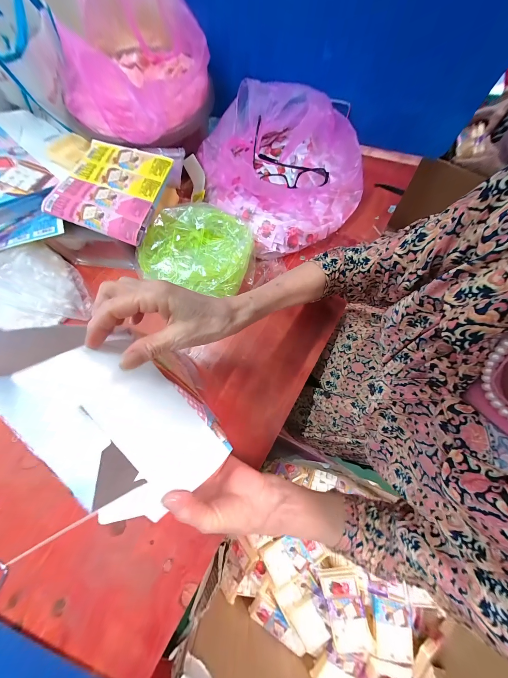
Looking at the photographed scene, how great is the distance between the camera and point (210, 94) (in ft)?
1.634

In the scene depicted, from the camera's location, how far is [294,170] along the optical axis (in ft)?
1.420

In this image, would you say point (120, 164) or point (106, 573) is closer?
point (106, 573)

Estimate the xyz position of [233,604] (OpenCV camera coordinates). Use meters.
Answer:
(-0.049, 0.616, 0.497)

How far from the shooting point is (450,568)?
18.7cm

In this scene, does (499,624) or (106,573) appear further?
(106,573)

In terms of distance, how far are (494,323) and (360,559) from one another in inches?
11.40

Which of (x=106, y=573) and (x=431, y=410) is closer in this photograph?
(x=431, y=410)

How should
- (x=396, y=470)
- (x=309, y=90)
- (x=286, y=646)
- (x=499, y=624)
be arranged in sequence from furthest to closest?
(x=286, y=646) > (x=309, y=90) > (x=396, y=470) > (x=499, y=624)

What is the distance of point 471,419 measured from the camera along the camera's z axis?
17.3 cm

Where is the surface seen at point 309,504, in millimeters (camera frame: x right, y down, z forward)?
(64, 190, 246)

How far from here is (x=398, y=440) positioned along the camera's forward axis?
26.6 centimetres

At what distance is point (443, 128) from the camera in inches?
17.16

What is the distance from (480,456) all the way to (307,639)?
0.577m

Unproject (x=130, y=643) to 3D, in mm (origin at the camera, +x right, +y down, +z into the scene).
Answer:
(-165, 406, 286)

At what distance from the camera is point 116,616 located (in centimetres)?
29.5

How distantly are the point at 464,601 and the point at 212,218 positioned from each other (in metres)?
0.529

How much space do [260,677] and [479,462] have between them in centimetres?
63.7

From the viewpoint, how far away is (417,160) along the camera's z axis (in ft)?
1.639

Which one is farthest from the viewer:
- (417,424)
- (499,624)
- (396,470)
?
(396,470)

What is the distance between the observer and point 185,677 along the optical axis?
1.061 ft

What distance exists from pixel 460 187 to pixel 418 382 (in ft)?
2.951

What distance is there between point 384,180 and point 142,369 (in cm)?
63.5
